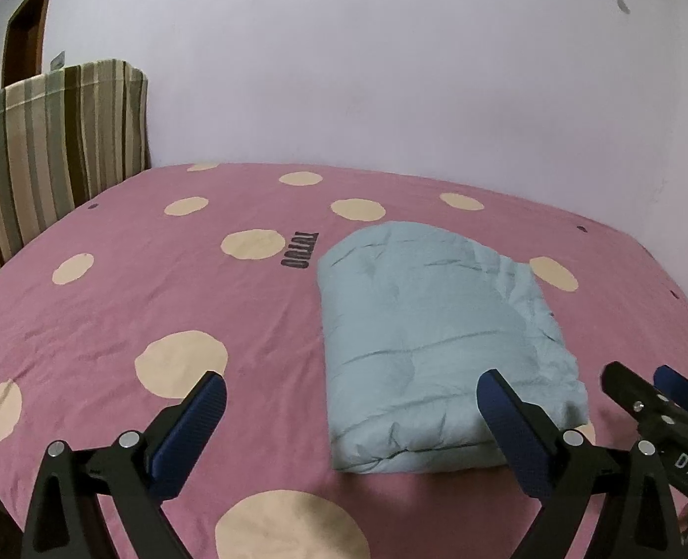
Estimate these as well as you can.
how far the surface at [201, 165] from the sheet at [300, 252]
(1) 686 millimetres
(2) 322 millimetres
(1)

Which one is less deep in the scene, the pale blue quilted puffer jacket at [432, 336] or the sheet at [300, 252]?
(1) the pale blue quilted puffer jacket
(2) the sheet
(1)

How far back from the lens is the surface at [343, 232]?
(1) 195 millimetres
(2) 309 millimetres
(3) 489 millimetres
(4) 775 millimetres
(3)

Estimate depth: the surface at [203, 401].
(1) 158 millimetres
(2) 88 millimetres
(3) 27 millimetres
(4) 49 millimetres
(2)

